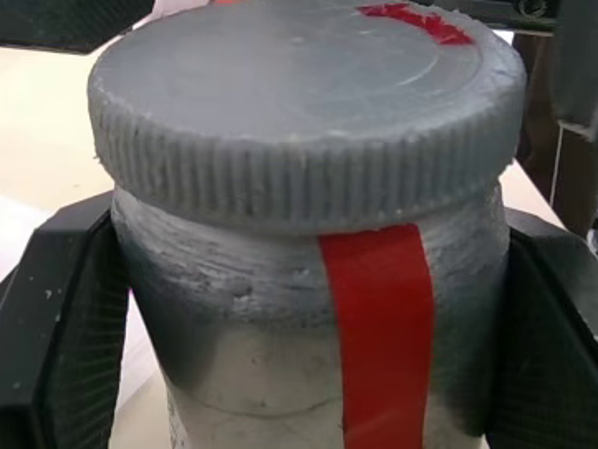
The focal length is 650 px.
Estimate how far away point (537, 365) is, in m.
0.07
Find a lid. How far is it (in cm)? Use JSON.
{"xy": [280, 111], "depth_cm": 6.4}
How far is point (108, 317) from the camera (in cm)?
8.3
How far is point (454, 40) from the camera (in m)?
0.08
